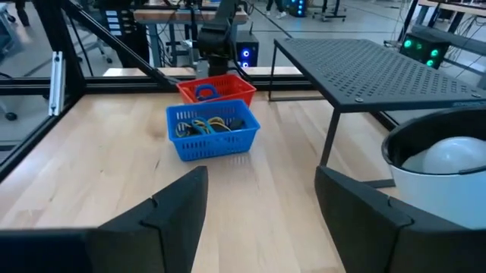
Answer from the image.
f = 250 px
Side of the blue basket near column 201, row 146 with respect to the end effector: left or right?
a: left
b: right
a

Would the blue basket near column 201, row 146 remain out ahead of the end effector after it moves 11 cm forward?
a: No
b: Yes
b

